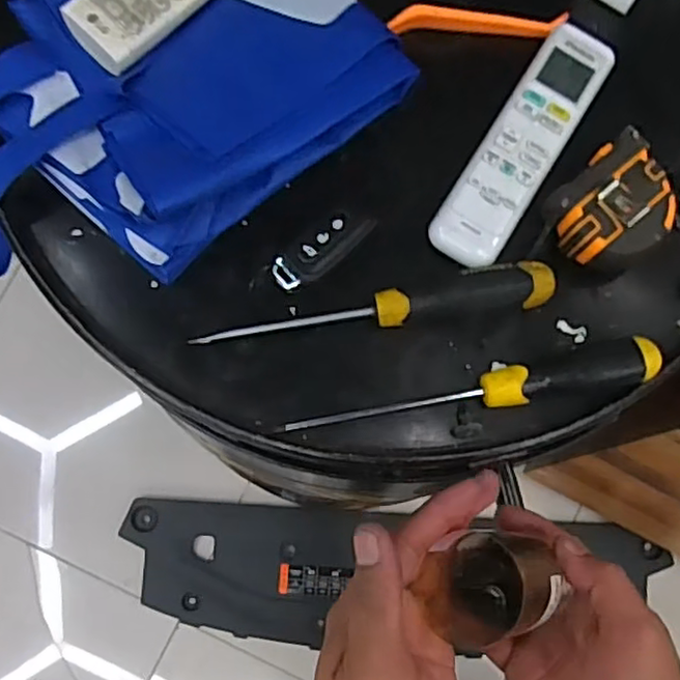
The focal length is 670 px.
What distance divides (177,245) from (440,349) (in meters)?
0.182

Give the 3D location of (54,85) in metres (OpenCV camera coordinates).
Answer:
(-0.189, -0.161, 0.479)

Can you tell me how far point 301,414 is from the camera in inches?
17.44

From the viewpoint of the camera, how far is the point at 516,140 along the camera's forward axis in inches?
18.52

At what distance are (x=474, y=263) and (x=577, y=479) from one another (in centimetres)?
76.1

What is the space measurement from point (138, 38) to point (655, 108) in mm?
363

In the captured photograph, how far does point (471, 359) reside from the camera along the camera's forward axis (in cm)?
45.3

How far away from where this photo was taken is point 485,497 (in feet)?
0.980

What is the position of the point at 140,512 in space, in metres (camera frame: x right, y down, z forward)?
(-0.378, 0.336, 1.231)

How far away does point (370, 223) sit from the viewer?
1.469 ft

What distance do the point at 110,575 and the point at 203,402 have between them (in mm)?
937

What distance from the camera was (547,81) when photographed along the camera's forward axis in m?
0.487

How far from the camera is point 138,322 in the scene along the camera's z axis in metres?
0.453

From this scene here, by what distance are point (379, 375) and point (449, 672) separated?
0.203 metres

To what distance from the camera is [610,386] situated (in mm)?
431

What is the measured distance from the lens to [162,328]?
1.488 feet

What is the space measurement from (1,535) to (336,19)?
44.63 inches

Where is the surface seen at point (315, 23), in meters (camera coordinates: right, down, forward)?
(-0.016, -0.199, 0.480)
